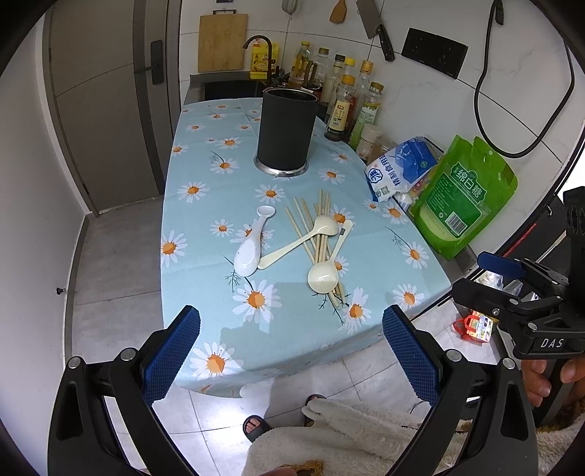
Give the 3D distance separating the spot at (151, 251) and the spot at (473, 333). [inches]

87.5 inches.

Assess if the spot at (450, 304) is at a larger distance from the camera than the spot at (190, 420). Return a boolean.

True

camera to the spot at (419, 220) distance pls
[inches]

16.5 inches.

The spot at (297, 86) further away than the spot at (473, 333)? Return a boolean.

False

Check: the spot at (205, 239) nearer than 8 inches to camera? Return a boolean.

False

